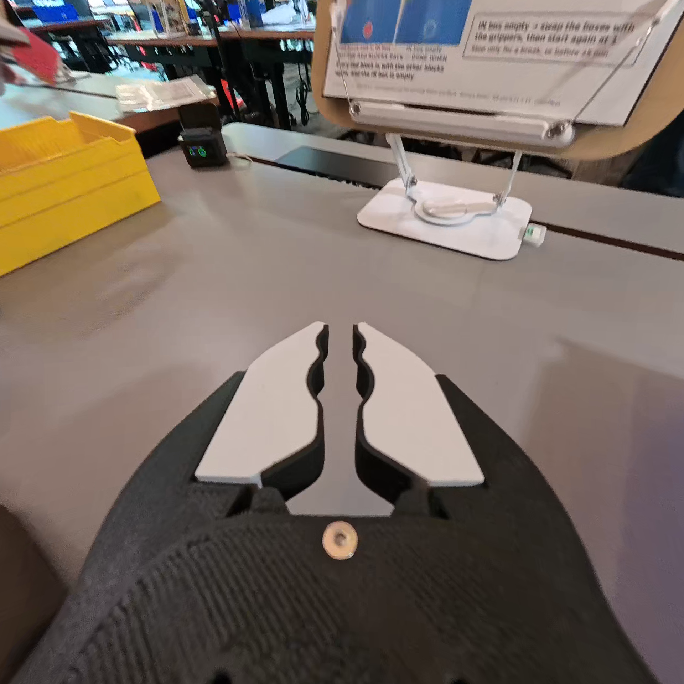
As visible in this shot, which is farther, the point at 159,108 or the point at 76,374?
the point at 159,108

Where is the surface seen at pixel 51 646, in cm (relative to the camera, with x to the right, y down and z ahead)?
(-4.2, 4.4, 4.1)

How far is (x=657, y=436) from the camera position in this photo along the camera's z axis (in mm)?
220

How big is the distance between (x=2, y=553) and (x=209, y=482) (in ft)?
0.852

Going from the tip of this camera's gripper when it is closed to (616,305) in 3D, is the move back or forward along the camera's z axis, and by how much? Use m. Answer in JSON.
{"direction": "forward", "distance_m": 0.159}

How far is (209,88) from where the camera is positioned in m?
0.682

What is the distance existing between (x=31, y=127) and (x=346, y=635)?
77.2 cm

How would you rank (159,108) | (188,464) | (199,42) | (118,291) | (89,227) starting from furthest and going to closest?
(199,42)
(159,108)
(89,227)
(118,291)
(188,464)

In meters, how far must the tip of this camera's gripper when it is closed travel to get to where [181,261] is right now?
0.343

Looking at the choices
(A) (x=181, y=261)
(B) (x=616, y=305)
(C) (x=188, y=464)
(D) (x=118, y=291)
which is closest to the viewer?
(C) (x=188, y=464)

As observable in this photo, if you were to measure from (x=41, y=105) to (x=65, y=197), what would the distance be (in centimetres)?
62.0

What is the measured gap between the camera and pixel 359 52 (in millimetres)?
292

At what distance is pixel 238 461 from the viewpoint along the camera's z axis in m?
0.068

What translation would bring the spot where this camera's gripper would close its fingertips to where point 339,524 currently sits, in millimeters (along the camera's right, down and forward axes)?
(0, 41, -93)

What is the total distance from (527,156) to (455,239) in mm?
2042

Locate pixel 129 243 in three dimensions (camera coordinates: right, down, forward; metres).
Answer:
(-0.312, -0.145, 0.422)

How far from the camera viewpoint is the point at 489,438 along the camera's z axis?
75 millimetres

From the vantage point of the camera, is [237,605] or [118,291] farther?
[118,291]

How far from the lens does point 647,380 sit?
0.249 m

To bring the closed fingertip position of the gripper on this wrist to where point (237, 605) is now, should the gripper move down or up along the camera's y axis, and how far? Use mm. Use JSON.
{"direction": "down", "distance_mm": 46}

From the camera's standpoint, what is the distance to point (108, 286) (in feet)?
1.190

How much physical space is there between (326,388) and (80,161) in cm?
46.1

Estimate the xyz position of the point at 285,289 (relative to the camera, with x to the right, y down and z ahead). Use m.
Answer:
(-0.068, -0.063, 0.346)

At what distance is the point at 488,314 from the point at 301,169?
467mm

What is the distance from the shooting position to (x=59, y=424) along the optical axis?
24.9 centimetres

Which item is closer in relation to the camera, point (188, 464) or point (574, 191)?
point (188, 464)

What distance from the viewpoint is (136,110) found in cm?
60.6
